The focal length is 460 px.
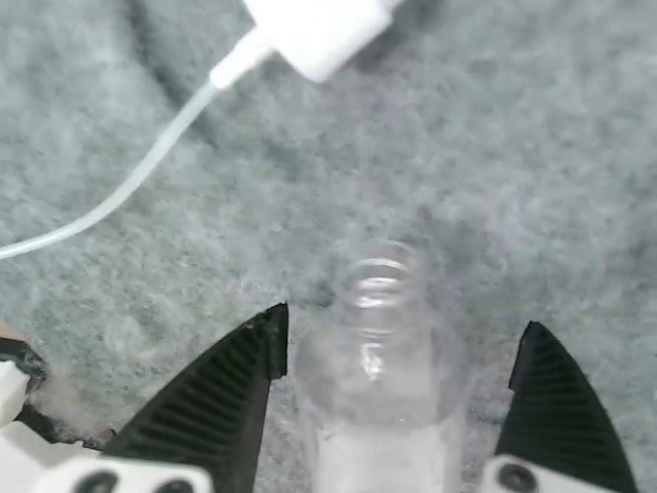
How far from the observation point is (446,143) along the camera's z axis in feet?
0.35

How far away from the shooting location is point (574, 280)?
0.12 metres

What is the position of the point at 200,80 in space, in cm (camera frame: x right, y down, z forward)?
(-3.3, -4.0, 11.0)

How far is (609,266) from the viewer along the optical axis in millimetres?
113

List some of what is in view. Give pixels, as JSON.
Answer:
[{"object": "uncapped clear bottle", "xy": [385, 354]}]

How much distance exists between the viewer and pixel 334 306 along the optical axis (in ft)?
0.44

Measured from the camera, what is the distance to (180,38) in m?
0.11

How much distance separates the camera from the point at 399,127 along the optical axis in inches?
4.21

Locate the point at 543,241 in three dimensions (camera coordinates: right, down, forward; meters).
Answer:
(0.050, -0.001, 0.113)

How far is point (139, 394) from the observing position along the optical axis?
171 millimetres

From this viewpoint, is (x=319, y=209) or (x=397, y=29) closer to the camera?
(x=397, y=29)

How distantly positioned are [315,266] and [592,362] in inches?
3.17

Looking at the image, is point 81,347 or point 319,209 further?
point 81,347

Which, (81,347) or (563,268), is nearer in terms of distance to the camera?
(563,268)

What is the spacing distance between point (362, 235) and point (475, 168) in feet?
0.11

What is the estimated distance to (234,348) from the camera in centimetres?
11.0

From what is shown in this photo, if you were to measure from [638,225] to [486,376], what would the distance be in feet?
0.19

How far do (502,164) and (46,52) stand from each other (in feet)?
0.37
